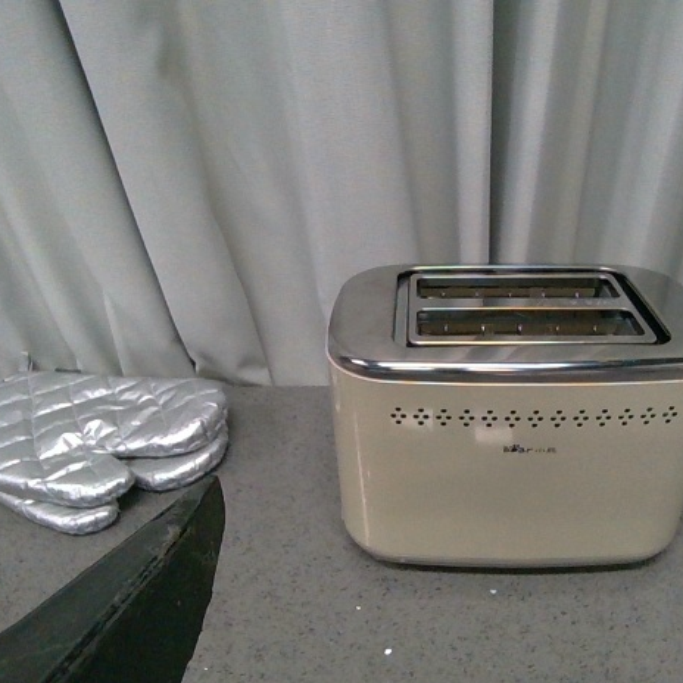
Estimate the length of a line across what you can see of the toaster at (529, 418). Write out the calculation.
Physical size ~ 21.9 cm
Edge pixels: (529, 267), (529, 565)
Size in pixels = 565 - 267 = 298 px
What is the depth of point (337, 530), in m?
0.459
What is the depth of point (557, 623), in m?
0.390
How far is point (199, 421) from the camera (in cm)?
50.8
